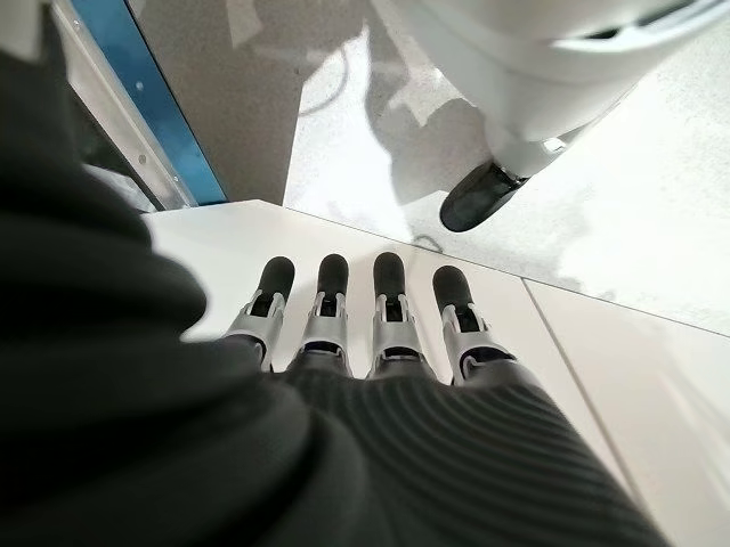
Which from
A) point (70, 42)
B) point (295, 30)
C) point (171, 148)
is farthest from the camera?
point (295, 30)

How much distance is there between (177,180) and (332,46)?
30.4 centimetres

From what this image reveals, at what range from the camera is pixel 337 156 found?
1.798ft

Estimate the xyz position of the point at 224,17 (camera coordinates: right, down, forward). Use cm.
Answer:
(-16.9, -39.6, 51.5)

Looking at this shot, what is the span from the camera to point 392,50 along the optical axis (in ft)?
1.533

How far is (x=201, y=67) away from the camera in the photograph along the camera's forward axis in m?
0.558

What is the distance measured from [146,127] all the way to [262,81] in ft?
0.911

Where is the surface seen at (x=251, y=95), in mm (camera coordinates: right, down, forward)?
(-135, -295, 550)

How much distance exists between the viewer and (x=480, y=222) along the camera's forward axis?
0.475m

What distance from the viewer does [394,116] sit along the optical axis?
500 millimetres

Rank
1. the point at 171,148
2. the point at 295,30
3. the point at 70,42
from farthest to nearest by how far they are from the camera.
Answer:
the point at 295,30 > the point at 171,148 > the point at 70,42

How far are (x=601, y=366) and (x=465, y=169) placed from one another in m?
0.340

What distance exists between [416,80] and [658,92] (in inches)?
11.42

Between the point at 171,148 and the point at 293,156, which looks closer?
the point at 171,148

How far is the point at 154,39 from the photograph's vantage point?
56.1 centimetres

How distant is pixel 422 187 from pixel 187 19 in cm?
45.7

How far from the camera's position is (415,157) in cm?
51.0

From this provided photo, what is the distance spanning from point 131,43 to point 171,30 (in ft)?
1.136

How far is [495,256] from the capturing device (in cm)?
50.5

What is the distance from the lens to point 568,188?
45.2cm

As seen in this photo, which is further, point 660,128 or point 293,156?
point 293,156

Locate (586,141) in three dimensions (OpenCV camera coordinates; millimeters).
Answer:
(324, -173, 432)
